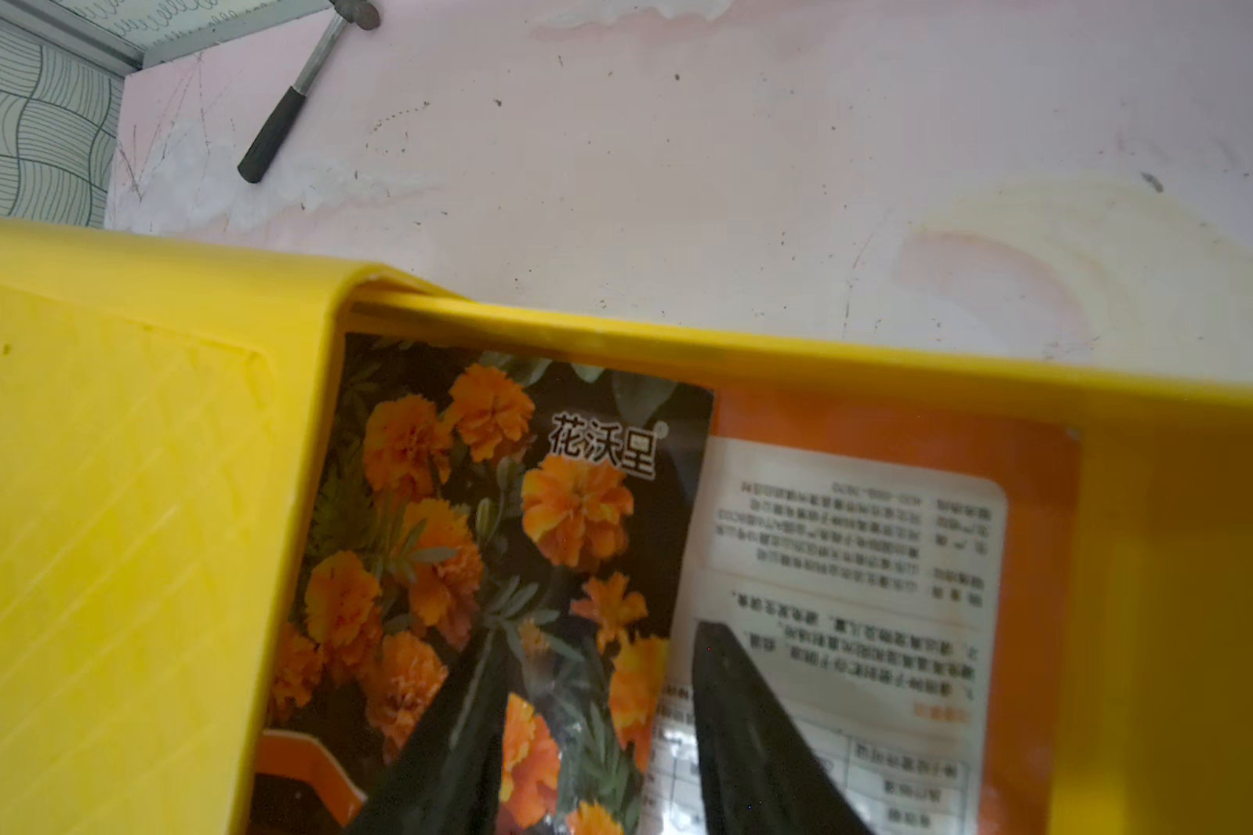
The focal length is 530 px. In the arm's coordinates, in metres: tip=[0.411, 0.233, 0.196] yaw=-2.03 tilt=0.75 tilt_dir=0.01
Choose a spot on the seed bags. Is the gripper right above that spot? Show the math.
Seed bags: pixel (468, 513)
Where the gripper would land: (623, 633)
Offset right in the picture ~ -0.039 m
Offset up in the picture ~ 0.021 m
Picture right, in the arm's axes = (cos(yaw), sin(yaw)) = (cos(-2.03), sin(-2.03)) = (-0.443, -0.896)
Picture up, in the arm's axes = (-sin(yaw), cos(yaw)) = (0.896, -0.443)
Move = offset right * picture right + offset up * picture up = -0.039 * (-0.443, -0.896) + 0.021 * (0.896, -0.443) = (0.036, 0.026) m
New position = tip + move = (0.411, 0.233) + (0.036, 0.026) = (0.447, 0.259) m
Length of the move = sqrt(0.036**2 + 0.026**2) = 0.044 m
Lined up (within 0.02 m)? 0.044 >= 0.02, so no
